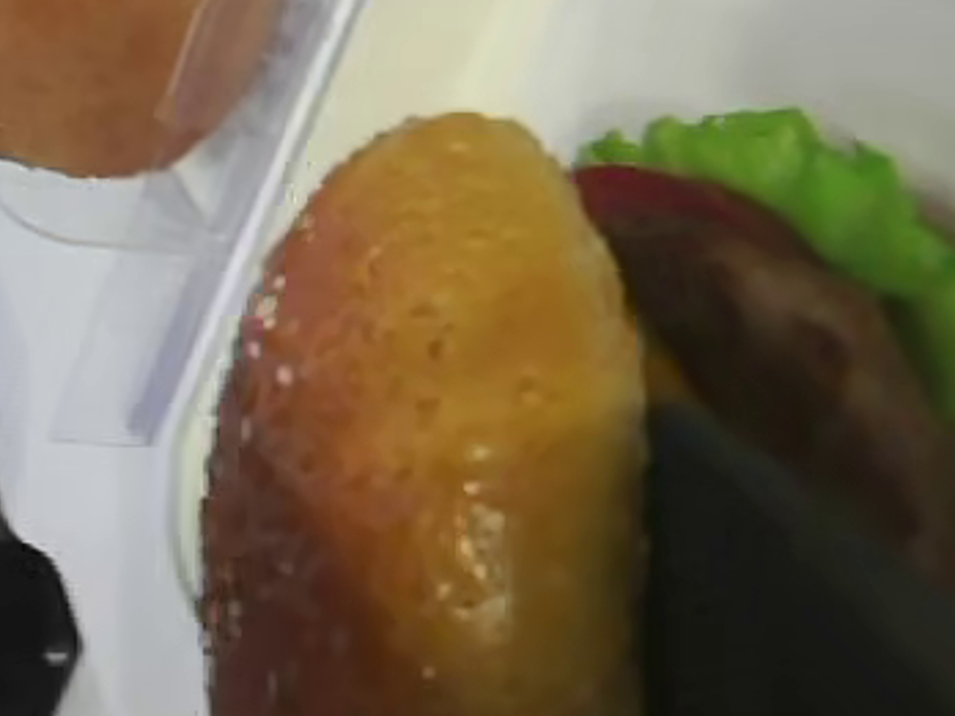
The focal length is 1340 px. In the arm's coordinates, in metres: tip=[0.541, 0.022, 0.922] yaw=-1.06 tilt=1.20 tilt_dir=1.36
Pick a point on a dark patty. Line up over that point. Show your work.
Dark patty: at (794, 366)
Going straight down, the gripper lands at: (288, 460)
Error right in the image ≈ 0.004 m
Error up in the image ≈ 0.014 m
Image right, in the arm's axes = (cos(yaw), sin(yaw)) = (cos(-1.06), sin(-1.06)) = (0.489, -0.872)
Image up, in the arm's axes = (-sin(yaw), cos(yaw)) = (0.872, 0.489)
Move = error right × image right + error up × image up = 0.004 × (0.489, -0.872) + 0.014 × (0.872, 0.489) = (0.014, 0.003) m
Target = tip + move = (0.541, 0.022) + (0.014, 0.003) = (0.555, 0.025) m
Length of the move = √(0.014² + 0.003²) = 0.014 m
Lined up before the move (within 0.02 m)? 0.014 < 0.02, so yes
